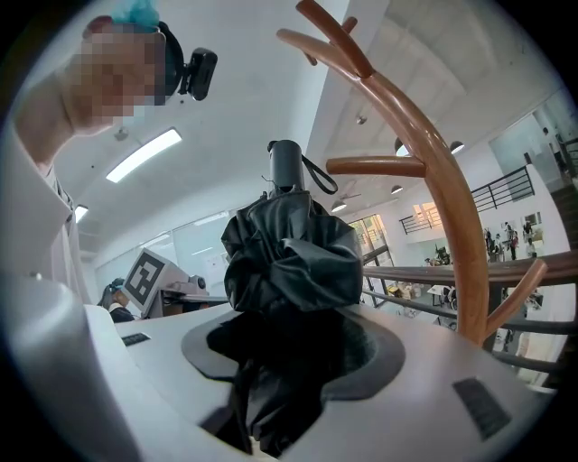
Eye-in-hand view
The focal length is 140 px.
Estimate the distance between the camera and the folded black umbrella near column 290, row 254. Answer in m.
It's roughly 0.083 m from the lens.
Estimate the distance between the camera and point column 214, row 223. Answer in m.
It's roughly 2.460 m from the lens.
depth check: point column 401, row 226 beyond point column 342, row 300? Answer yes or no.
Yes
Which is at a greater distance from the camera, point column 266, row 257 or point column 202, row 287?
point column 202, row 287
